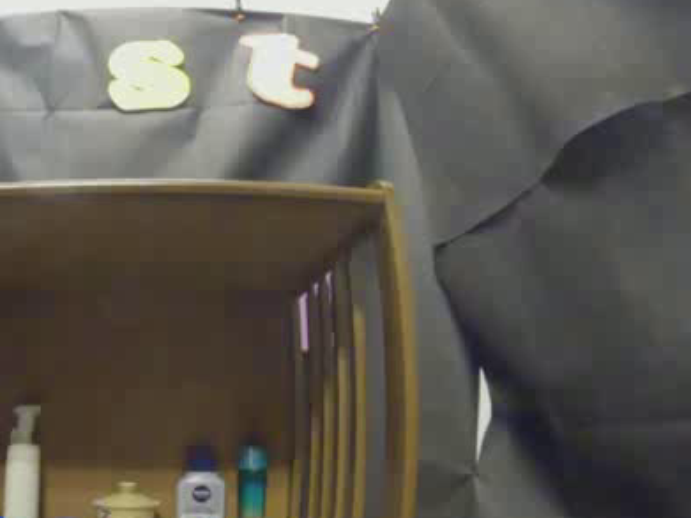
In terms of distance to the camera, which is greater: the small lidded pot at (128, 515) or the point at (529, 294)?
1: the small lidded pot at (128, 515)
2: the point at (529, 294)
2
The white pump bottle at (22, 467) — depth?
1: 181 cm
2: 99 cm
3: 55 cm
3
Which is nearer to us in this shot, the point at (163, 105) or the point at (546, 158)?
1: the point at (163, 105)
2: the point at (546, 158)
2
Which is the far one, the point at (280, 317) or the point at (509, 163)?
1: the point at (509, 163)
2: the point at (280, 317)
1
The white pump bottle at (22, 467) and the point at (163, 105): distance?
1: 51 cm
2: 100 cm
2
Length of the straight line joining the point at (509, 163) and the small lidded pot at (128, 515)?
1: 92 cm
2: 193 cm
3: 64 cm
4: 133 cm
1
